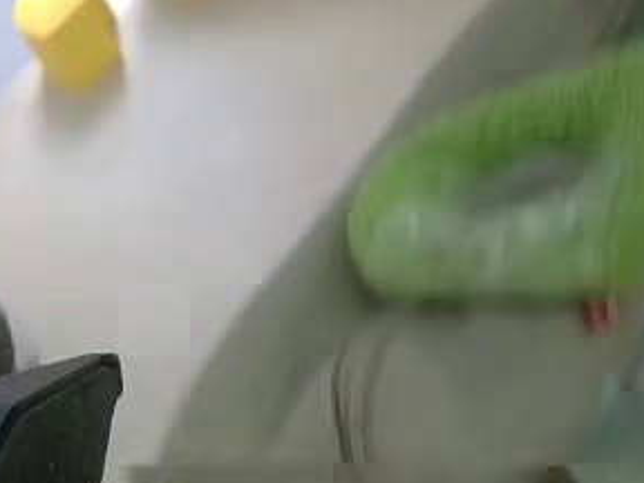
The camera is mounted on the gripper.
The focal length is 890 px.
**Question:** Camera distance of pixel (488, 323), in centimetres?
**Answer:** 15.9

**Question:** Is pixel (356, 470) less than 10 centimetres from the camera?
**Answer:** no

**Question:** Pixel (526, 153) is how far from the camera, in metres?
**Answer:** 0.165

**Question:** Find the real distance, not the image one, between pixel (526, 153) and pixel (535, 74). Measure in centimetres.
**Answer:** 4.5

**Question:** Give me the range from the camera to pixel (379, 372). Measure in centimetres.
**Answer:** 15.9

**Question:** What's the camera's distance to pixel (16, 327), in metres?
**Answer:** 0.464

